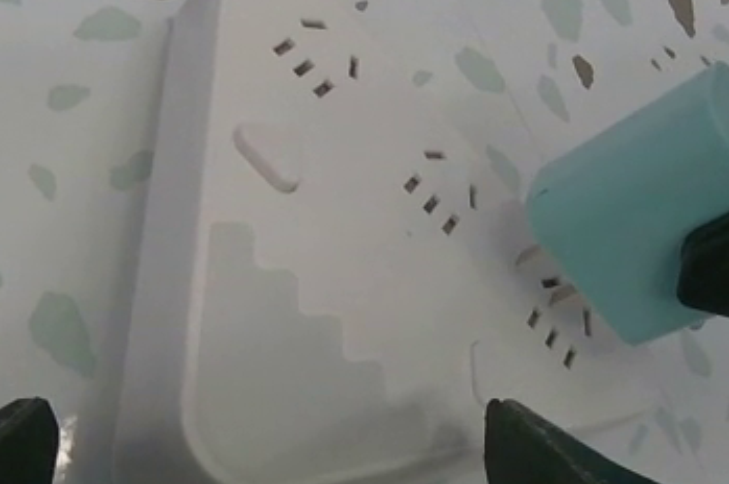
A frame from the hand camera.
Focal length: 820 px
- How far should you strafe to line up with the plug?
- Estimate: 72 mm to the right.
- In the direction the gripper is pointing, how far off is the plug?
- About 27 mm.
